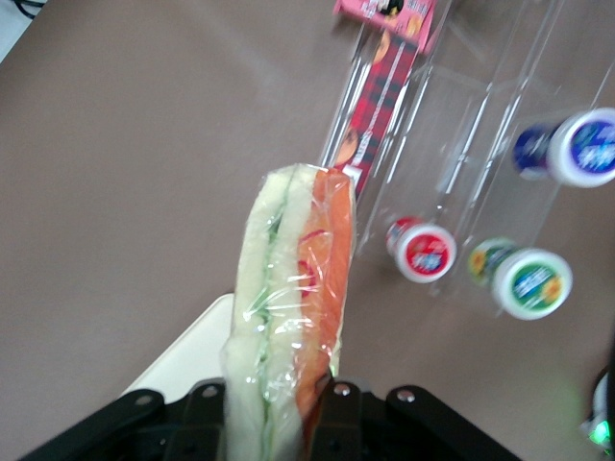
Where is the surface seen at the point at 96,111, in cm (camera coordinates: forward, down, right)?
(52.1, -16.9, -30.5)

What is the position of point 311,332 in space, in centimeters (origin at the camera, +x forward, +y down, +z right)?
(12.9, 3.5, 0.0)

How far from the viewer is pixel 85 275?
56.4cm

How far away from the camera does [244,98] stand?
20.07 inches

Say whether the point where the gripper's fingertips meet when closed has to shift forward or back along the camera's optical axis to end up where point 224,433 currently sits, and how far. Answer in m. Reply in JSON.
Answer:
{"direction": "back", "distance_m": 0.064}

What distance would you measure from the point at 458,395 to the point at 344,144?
434 mm

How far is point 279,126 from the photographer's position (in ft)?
1.69

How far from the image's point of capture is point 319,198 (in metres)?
0.17

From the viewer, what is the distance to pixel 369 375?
572 millimetres

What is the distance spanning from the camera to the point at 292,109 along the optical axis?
1.671 ft

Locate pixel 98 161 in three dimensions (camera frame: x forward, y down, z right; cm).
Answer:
(53.3, -10.1, -30.9)

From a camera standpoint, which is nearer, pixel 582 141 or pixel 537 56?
pixel 582 141

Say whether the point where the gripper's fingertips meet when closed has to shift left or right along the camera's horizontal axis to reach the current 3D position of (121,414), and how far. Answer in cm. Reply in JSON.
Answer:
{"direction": "left", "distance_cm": 4.1}

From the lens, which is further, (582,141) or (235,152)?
(235,152)

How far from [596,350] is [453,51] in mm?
486

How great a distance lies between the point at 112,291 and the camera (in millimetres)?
567

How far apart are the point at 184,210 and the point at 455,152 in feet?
1.29

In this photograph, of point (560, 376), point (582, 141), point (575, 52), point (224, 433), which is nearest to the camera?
point (224, 433)

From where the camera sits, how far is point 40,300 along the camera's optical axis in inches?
22.64

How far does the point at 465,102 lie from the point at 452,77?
0.04 meters

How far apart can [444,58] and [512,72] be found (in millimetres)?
93

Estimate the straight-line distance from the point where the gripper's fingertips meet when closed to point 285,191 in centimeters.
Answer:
7.7

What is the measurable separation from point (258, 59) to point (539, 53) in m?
0.37

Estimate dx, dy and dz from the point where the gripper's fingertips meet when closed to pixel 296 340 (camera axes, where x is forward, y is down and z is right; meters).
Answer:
(-0.029, -0.016, 0.005)

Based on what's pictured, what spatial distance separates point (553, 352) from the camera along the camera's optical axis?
55.4 centimetres

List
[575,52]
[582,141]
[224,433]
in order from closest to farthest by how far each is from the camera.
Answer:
[224,433] → [582,141] → [575,52]
